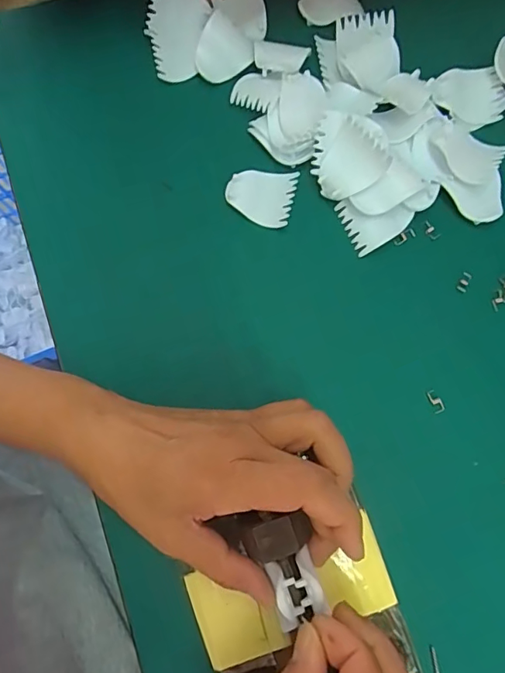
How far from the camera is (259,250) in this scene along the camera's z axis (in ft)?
1.083

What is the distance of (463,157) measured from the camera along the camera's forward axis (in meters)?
0.315

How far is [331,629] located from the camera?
21.3 centimetres

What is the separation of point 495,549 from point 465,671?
0.068m

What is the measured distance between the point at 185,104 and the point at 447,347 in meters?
0.248

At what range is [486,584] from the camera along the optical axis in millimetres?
284

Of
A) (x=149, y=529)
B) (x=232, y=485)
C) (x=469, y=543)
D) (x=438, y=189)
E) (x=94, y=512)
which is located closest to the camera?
(x=232, y=485)

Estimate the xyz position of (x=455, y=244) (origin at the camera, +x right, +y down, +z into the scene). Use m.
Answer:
(0.133, -0.060, 0.325)

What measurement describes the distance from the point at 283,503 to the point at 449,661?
0.510 ft

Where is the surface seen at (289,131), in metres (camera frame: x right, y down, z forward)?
(0.024, -0.135, 0.327)

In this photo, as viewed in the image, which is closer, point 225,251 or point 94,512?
point 225,251

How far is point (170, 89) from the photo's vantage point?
355 millimetres

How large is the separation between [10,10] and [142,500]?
34.4 cm

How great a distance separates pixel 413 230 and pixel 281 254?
3.48 inches

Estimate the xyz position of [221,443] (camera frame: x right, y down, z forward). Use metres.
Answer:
(-0.015, 0.052, 0.239)

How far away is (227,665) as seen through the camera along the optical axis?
0.268 metres

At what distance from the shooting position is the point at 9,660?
0.873ft

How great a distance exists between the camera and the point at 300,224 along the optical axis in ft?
1.074

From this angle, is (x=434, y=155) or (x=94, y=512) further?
(x=94, y=512)

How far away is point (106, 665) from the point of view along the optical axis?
33.5cm

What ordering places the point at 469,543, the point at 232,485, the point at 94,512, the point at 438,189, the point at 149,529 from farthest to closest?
1. the point at 94,512
2. the point at 438,189
3. the point at 469,543
4. the point at 149,529
5. the point at 232,485

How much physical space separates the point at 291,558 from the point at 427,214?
0.748 ft

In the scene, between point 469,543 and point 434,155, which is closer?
point 469,543
